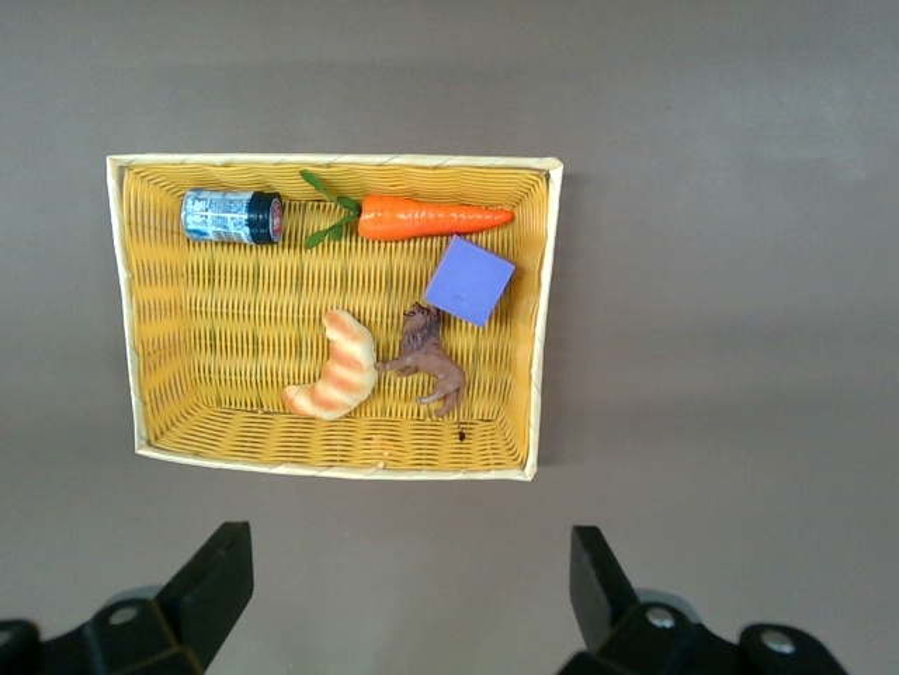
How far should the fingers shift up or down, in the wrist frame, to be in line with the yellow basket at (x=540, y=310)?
Up 4.9 centimeters.

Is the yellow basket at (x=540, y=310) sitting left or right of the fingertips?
Right.

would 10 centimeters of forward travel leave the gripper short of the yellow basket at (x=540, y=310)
Yes.

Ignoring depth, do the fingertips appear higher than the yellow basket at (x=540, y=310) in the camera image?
No.

